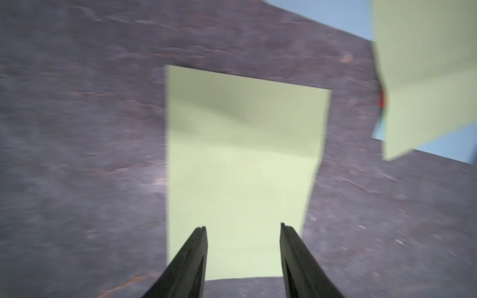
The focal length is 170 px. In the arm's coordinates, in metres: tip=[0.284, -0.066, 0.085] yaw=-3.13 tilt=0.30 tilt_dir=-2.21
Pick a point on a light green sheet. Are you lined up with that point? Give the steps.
Light green sheet: pixel (246, 126)
Going straight down, the gripper lands at: (227, 182)
Gap right in the image ≈ 0.019 m
Gap up in the image ≈ 0.051 m
Image right, in the arm's axes = (cos(yaw), sin(yaw)) = (cos(-3.13), sin(-3.13)) = (-1.000, -0.012)
Image up, in the arm's axes = (-sin(yaw), cos(yaw)) = (0.012, -1.000)
Move = gap right × image right + gap up × image up = 0.019 × (-1.000, -0.012) + 0.051 × (0.012, -1.000) = (-0.018, -0.051) m
New position = tip + move = (0.284, -0.066) + (-0.018, -0.051) = (0.266, -0.117) m
Distance to move = √((-0.018)² + (-0.051)²) = 0.054 m
Lined up (within 0.02 m)? 0.054 ≥ 0.02, so no
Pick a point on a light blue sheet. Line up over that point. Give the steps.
Light blue sheet: pixel (346, 15)
Going straight down, the gripper lands at: (227, 182)
Gap right in the image ≈ 0.107 m
Gap up in the image ≈ 0.141 m
Image right, in the arm's axes = (cos(yaw), sin(yaw)) = (cos(-3.13), sin(-3.13)) = (-1.000, -0.012)
Image up, in the arm's axes = (-sin(yaw), cos(yaw)) = (0.012, -1.000)
Move = gap right × image right + gap up × image up = 0.107 × (-1.000, -0.012) + 0.141 × (0.012, -1.000) = (-0.105, -0.142) m
New position = tip + move = (0.284, -0.066) + (-0.105, -0.142) = (0.179, -0.208) m
Distance to move = √((-0.105)² + (-0.142)²) = 0.177 m
Lined up before the move (within 0.02 m)? 0.177 ≥ 0.02, so no
